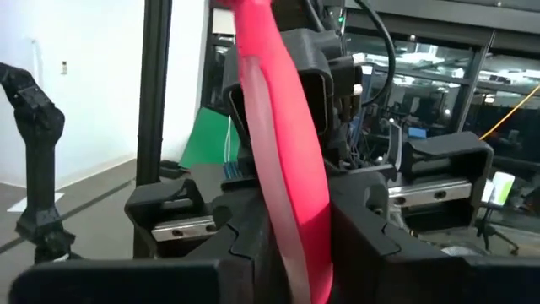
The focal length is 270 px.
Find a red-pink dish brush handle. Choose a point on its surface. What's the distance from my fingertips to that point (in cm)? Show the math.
Where the fingertips would meet: at (301, 198), depth ≈ 10.9 cm
Red-pink dish brush handle: at (289, 165), depth ≈ 7.8 cm
Forward = object depth − fingertip depth = 7.8 − 10.9 = -3.1 cm
Right of the fingertips ≈ -0.6 cm
Down from the fingertips ≈ -1.5 cm
Straight-line distance = √(forward² + right² + down²) = √((-3.1)² + (-0.6)² + (-1.5)²) = 3.5 cm
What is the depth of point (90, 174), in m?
2.999
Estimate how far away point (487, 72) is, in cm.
315.6
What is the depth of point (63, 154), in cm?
267.3
